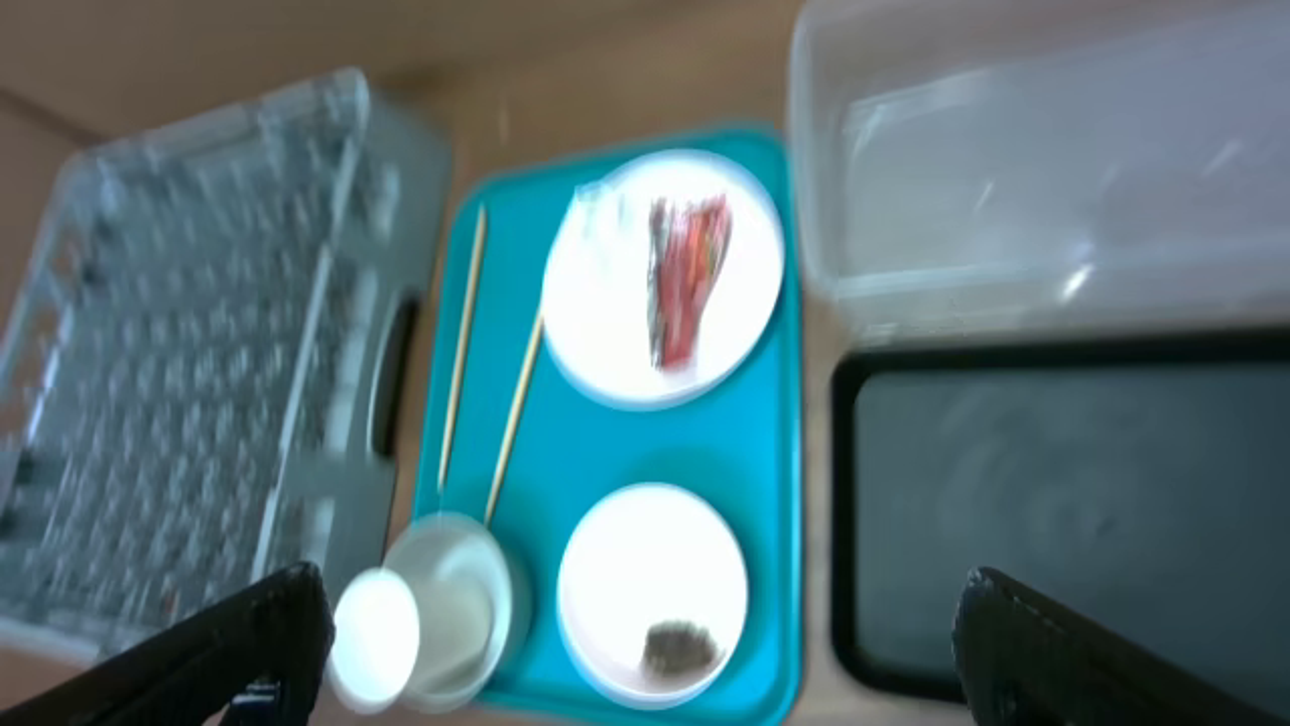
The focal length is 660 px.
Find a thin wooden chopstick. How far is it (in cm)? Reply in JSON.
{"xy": [535, 335], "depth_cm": 52.7}
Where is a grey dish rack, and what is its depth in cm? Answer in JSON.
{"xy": [226, 285], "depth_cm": 68.4}
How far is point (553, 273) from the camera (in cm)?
50.9
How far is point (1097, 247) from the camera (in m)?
0.377
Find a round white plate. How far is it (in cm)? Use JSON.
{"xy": [597, 263], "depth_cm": 51.2}
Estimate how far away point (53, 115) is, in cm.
78.7
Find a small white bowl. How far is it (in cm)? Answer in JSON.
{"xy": [652, 565], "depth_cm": 42.2}
